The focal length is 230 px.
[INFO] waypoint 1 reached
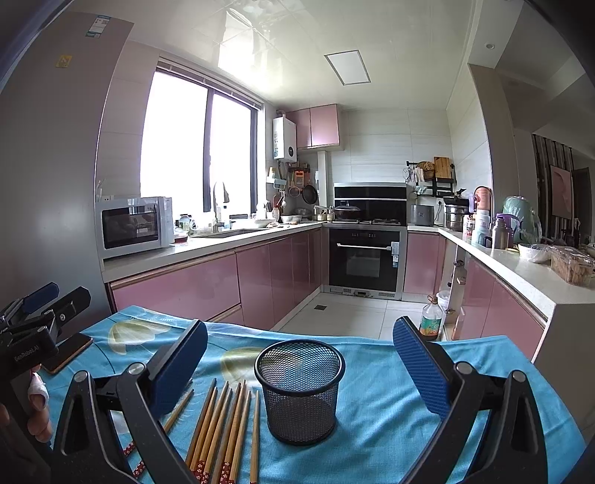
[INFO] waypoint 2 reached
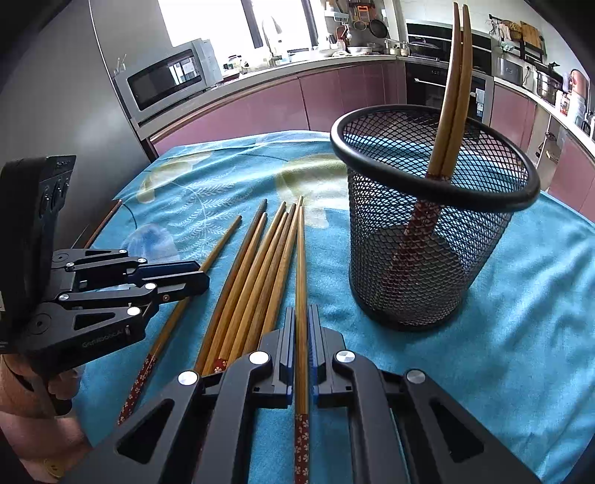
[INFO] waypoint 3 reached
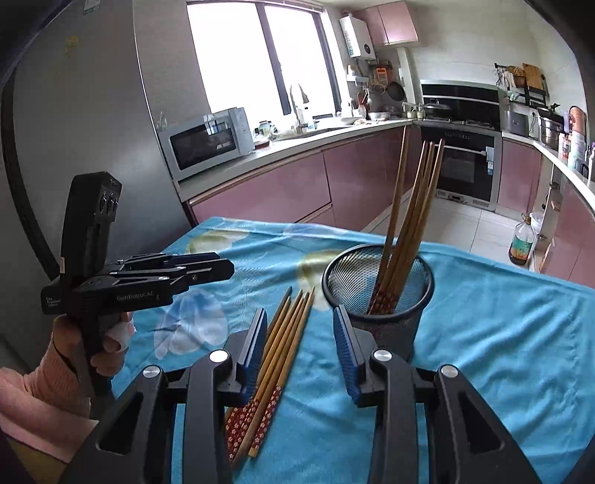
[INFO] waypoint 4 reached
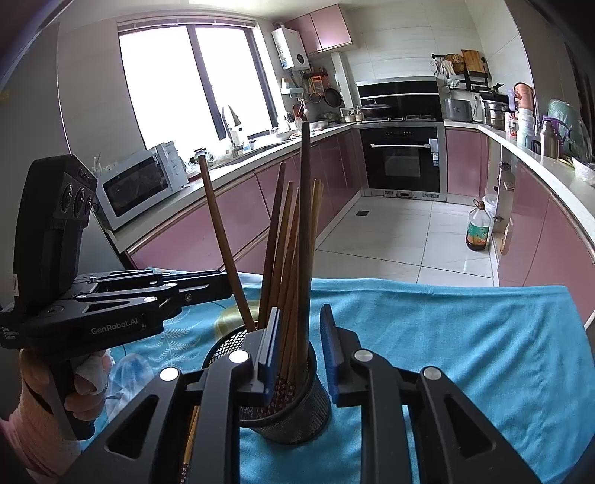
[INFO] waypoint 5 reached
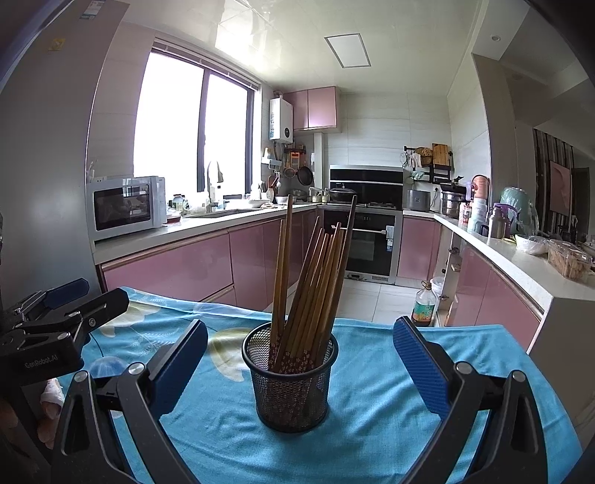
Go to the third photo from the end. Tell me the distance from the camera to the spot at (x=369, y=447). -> About 0.13m.
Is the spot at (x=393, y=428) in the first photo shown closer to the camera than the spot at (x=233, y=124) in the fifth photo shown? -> Yes.
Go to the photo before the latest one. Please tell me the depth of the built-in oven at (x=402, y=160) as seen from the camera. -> About 1.88m.
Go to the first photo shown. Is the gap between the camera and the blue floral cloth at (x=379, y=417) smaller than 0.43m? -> Yes.
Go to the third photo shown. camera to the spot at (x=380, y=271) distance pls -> About 0.19m.
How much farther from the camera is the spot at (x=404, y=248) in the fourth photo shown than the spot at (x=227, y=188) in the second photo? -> 1.24m.
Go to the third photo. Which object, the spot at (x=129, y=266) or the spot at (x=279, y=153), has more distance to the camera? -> The spot at (x=279, y=153).
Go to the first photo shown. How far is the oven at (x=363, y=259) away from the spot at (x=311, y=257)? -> About 0.55m.
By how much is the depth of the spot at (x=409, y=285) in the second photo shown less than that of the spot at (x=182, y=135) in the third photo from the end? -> 0.69m.
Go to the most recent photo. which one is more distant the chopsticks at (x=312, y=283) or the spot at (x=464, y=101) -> The spot at (x=464, y=101).
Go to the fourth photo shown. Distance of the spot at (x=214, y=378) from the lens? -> About 0.06m.
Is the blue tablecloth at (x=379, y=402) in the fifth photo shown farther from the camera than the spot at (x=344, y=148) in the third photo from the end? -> No.
